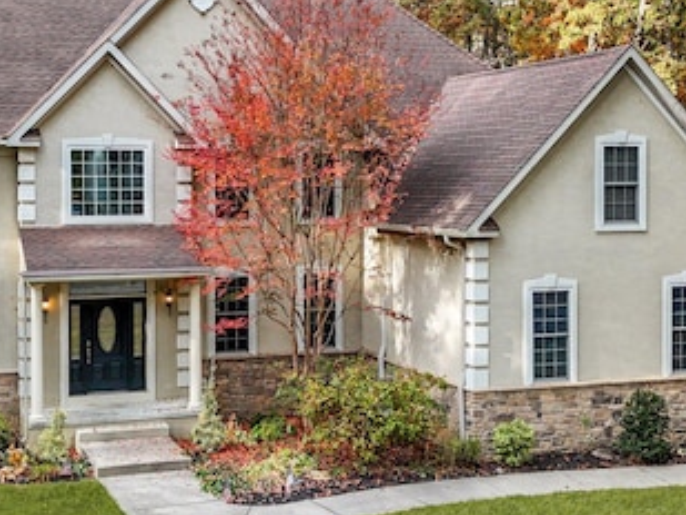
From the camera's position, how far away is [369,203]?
744 inches

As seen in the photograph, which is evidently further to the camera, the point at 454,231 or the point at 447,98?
the point at 447,98

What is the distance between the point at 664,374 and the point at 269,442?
7.40 metres

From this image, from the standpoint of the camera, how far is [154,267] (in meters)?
16.9

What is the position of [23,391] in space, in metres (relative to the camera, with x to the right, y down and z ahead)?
(-6.03, 2.54, 17.44)

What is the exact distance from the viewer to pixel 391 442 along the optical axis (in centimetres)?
1615

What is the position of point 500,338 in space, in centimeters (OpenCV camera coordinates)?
(272, 141, 1682)

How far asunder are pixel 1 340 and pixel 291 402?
18.6 feet

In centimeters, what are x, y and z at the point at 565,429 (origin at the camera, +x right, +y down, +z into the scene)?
(394, 307, 1737)

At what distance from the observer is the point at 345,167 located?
53.0 ft

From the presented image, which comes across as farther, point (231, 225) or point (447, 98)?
point (447, 98)

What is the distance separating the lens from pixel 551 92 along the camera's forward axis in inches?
702

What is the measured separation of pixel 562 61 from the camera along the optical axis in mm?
18375

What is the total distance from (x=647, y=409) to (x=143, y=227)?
386 inches

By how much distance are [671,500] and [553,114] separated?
6.76 metres

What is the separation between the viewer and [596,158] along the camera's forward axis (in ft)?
56.9

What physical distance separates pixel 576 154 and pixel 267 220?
5.63 m

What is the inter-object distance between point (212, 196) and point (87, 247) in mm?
2539

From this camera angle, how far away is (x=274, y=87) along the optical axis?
16.1m

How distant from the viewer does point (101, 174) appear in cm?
1777

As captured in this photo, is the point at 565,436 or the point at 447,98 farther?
the point at 447,98
